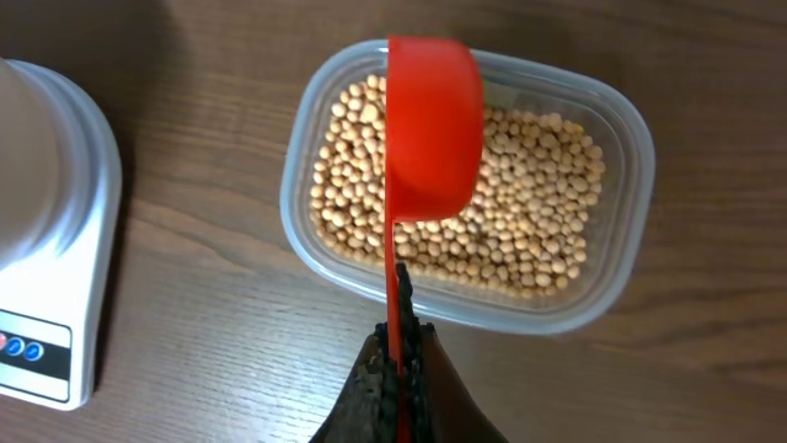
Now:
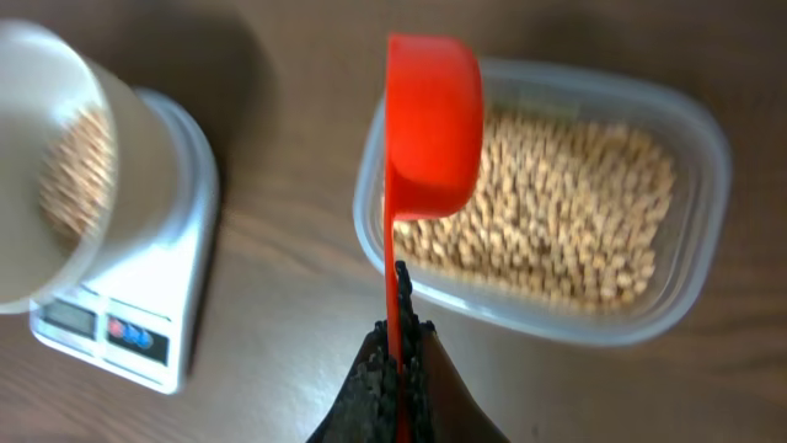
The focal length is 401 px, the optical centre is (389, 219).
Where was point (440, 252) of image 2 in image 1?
[375, 243]
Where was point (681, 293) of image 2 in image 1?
[611, 279]
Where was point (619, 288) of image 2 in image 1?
[553, 275]
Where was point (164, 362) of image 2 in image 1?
[65, 376]
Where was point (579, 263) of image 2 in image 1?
[516, 251]
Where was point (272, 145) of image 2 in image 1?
[187, 127]
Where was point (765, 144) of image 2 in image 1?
[678, 132]
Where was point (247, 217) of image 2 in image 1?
[158, 206]
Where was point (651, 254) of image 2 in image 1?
[583, 240]
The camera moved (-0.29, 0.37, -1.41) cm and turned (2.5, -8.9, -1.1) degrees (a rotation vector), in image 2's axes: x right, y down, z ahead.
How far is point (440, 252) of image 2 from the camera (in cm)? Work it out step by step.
In image 1: (375, 243)
Lens distortion: small
Without the rotation = (375, 243) rotated by (-2.5, 8.9, 1.1) degrees = (437, 261)
Disparity in y = 261 - 252 = 9 px, too small to triangulate
Depth: about 21.0 cm
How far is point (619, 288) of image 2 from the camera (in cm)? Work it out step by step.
In image 1: (553, 275)
Lens distortion: small
Without the rotation = (553, 275) rotated by (-2.5, 8.9, 1.1) degrees = (632, 302)
Disparity in y = 302 - 288 = 14 px
Pixels from centre = 302 - 219 = 83 px
Depth = (focal length * move down - pixels from centre * move ahead) / disparity = (401 * 0.37 - 83 * (-1.41)) / 14 = (148.37 - (-117.03)) / 14 = 265.4 / 14 = 19.0 cm
